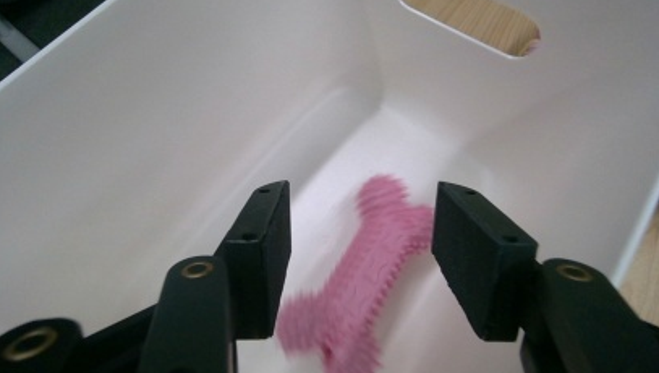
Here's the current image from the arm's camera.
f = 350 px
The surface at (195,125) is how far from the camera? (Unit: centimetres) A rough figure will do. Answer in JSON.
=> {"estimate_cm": 20}
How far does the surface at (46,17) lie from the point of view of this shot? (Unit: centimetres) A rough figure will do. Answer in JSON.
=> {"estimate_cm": 129}
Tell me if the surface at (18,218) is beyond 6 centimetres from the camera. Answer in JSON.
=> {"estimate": true}
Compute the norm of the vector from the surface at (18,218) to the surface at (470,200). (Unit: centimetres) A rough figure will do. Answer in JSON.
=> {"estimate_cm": 17}
